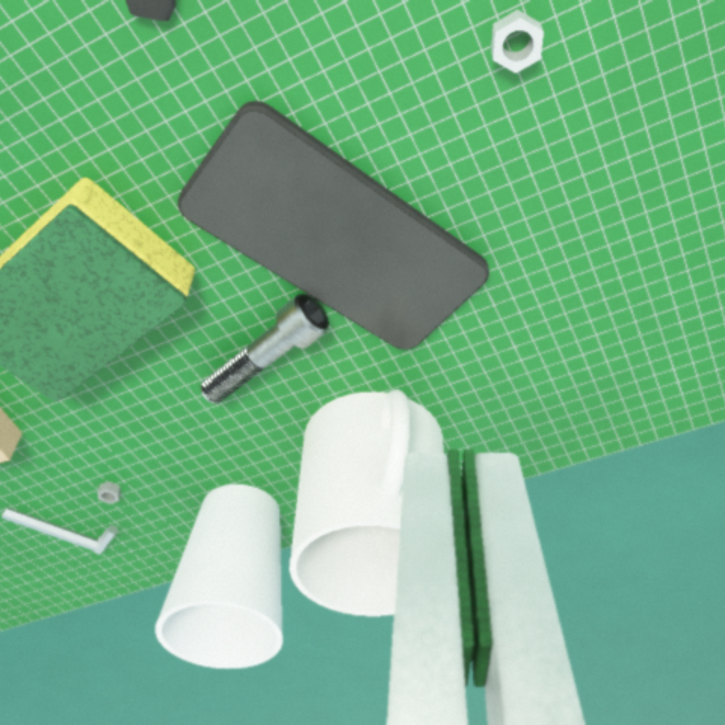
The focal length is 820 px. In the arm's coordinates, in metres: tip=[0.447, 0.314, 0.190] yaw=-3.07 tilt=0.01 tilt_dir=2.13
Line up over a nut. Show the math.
Nut: at (524, 55)
Going straight down, the gripper lands: above the picture
Gap right in the picture ≈ 0.046 m
Gap up in the picture ≈ -0.041 m
Picture right, in the arm's axes = (cos(yaw), sin(yaw)) = (cos(-3.07), sin(-3.07)) = (-0.997, -0.072)
Picture up, in the arm's axes = (-sin(yaw), cos(yaw)) = (0.072, -0.997)
Move = gap right × picture right + gap up × picture up = 0.046 × (-0.997, -0.072) + (-0.041) × (0.072, -0.997) = (-0.049, 0.038) m
Goal = tip + move = (0.447, 0.314) + (-0.049, 0.038) = (0.398, 0.352) m
Length of the move = √((-0.049)² + 0.038²) = 0.062 m
Lined up to begin with (within 0.02 m)? 0.062 ≥ 0.02, so no
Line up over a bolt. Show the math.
Bolt: at (268, 346)
Going straight down, the gripper lands: above the picture
Gap right in the picture ≈ -0.073 m
Gap up in the picture ≈ -0.190 m
Picture right, in the arm's axes = (cos(yaw), sin(yaw)) = (cos(-3.07), sin(-3.07)) = (-0.997, -0.072)
Picture up, in the arm's axes = (-sin(yaw), cos(yaw)) = (0.072, -0.997)
Move = gap right × picture right + gap up × picture up = -0.073 × (-0.997, -0.072) + (-0.190) × (0.072, -0.997) = (0.059, 0.195) m
Goal = tip + move = (0.447, 0.314) + (0.059, 0.195) = (0.506, 0.509) m
Length of the move = √(0.059² + 0.195²) = 0.204 m
Lined up to begin with (within 0.02 m)? 0.204 ≥ 0.02, so no
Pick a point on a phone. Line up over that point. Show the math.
Phone: at (330, 228)
Going straight down, the gripper lands: above the picture
Gap right in the picture ≈ -0.038 m
Gap up in the picture ≈ -0.125 m
Picture right, in the arm's axes = (cos(yaw), sin(yaw)) = (cos(-3.07), sin(-3.07)) = (-0.997, -0.072)
Picture up, in the arm's axes = (-sin(yaw), cos(yaw)) = (0.072, -0.997)
Move = gap right × picture right + gap up × picture up = -0.038 × (-0.997, -0.072) + (-0.125) × (0.072, -0.997) = (0.029, 0.127) m
Goal = tip + move = (0.447, 0.314) + (0.029, 0.127) = (0.476, 0.441) m
Length of the move = √(0.029² + 0.127²) = 0.130 m
Lined up to begin with (within 0.02 m)? 0.130 ≥ 0.02, so no
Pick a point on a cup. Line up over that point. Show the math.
Cup: at (227, 576)
Going straight down, the gripper lands: above the picture
Gap right in the picture ≈ -0.101 m
Gap up in the picture ≈ -0.317 m
Picture right, in the arm's axes = (cos(yaw), sin(yaw)) = (cos(-3.07), sin(-3.07)) = (-0.997, -0.072)
Picture up, in the arm's axes = (-sin(yaw), cos(yaw)) = (0.072, -0.997)
Move = gap right × picture right + gap up × picture up = -0.101 × (-0.997, -0.072) + (-0.317) × (0.072, -0.997) = (0.078, 0.323) m
Goal = tip + move = (0.447, 0.314) + (0.078, 0.323) = (0.525, 0.637) m
Length of the move = √(0.078² + 0.323²) = 0.332 m
Lined up to begin with (within 0.02 m)? 0.332 ≥ 0.02, so no
